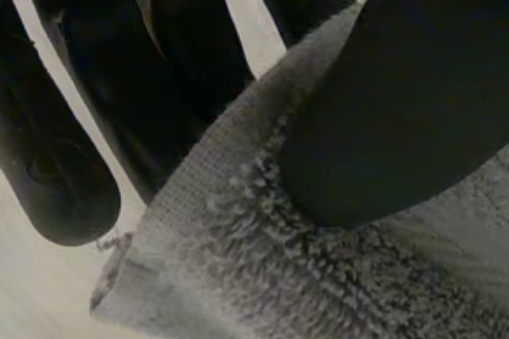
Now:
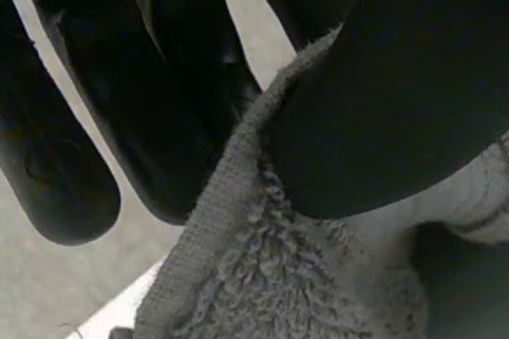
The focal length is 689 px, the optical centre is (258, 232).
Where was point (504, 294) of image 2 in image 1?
out of view
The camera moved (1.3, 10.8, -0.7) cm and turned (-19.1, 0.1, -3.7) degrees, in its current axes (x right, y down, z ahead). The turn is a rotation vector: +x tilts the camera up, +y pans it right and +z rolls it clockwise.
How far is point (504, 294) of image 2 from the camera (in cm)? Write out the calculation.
Same point in image 1: out of view, so can't triangulate
Depth ≈ 28.9 cm
